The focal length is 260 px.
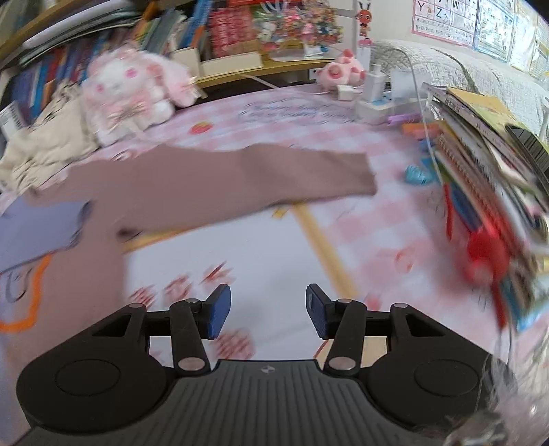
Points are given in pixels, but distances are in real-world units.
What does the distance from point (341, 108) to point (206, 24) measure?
0.332 metres

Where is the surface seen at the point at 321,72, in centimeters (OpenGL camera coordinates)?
(10.5, 30.0, -41.5)

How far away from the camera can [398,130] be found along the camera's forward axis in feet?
1.132

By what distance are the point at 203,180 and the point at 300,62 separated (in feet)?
1.249

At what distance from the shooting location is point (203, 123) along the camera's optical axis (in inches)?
15.69

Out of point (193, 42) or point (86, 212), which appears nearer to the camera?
point (86, 212)

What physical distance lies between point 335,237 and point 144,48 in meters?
0.531

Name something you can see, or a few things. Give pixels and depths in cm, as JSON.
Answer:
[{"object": "pink plush rabbit", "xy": [134, 92], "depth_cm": 34.7}, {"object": "charger", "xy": [377, 96], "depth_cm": 34.2}]

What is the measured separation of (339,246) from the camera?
0.228 metres

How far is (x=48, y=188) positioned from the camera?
0.335 meters

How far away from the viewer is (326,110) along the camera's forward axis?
1.297 feet

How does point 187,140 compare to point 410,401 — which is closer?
point 410,401

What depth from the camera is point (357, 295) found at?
19.8 cm

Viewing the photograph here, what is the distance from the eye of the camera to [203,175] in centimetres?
29.6

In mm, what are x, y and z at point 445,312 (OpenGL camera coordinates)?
(156, -72, -175)

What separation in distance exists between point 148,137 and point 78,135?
15.7 centimetres

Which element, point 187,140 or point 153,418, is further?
point 187,140

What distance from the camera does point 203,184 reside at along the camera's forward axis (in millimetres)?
289
